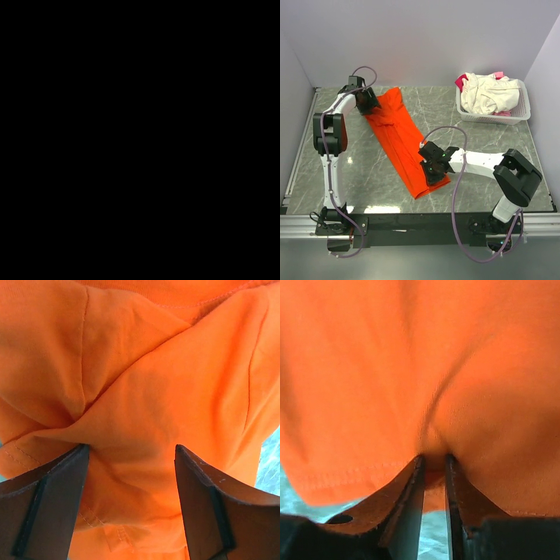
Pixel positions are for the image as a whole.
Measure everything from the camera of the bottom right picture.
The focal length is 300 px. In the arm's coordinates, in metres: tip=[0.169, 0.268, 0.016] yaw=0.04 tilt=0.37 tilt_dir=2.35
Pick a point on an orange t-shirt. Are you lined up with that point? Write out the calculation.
Orange t-shirt: pixel (500, 343)
Where the gripper would land: (433, 463)
Offset right in the image ~ 0.025 m
Offset up in the image ~ 0.061 m
Image right, in the arm's axes = (cos(yaw), sin(yaw)) = (cos(0.04), sin(0.04)) = (0.999, 0.040)
Image up, in the arm's axes = (-sin(yaw), cos(yaw)) = (-0.040, 0.999)
Move = offset right * image right + offset up * image up = 0.025 * (0.999, 0.040) + 0.061 * (-0.040, 0.999) = (0.023, 0.062) m
Goal = tip + move = (0.169, 0.268) + (0.023, 0.062) = (0.192, 0.330) m
Distance to move = sqrt(0.023**2 + 0.062**2) = 0.066 m
Lined up (within 0.02 m)? 0.066 >= 0.02, so no
